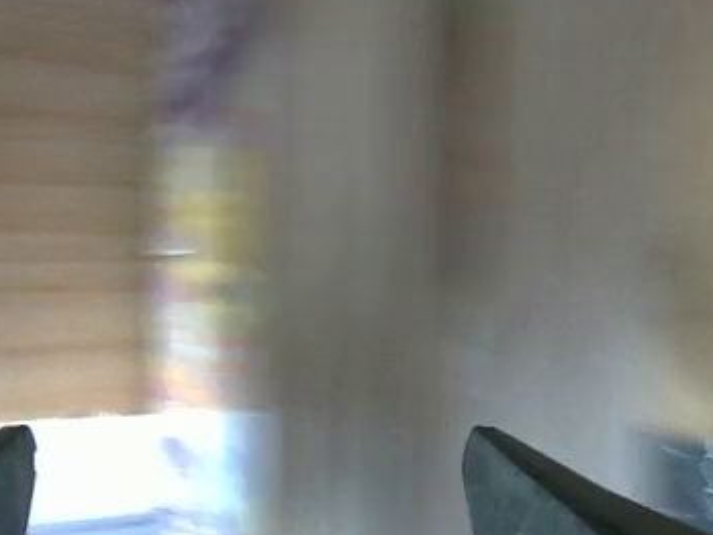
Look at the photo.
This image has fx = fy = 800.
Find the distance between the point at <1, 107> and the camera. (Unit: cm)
Maybe 25.5 centimeters.
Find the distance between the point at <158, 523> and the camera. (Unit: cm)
Maybe 100.5 centimeters.
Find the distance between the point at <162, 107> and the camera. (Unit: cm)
Maybe 26.7 centimeters.
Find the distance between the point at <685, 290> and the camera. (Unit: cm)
Maybe 17.4 centimeters.
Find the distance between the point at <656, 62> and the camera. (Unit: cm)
Maybe 17.5 centimeters.
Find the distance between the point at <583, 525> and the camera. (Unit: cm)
Maybe 9.8 centimeters.
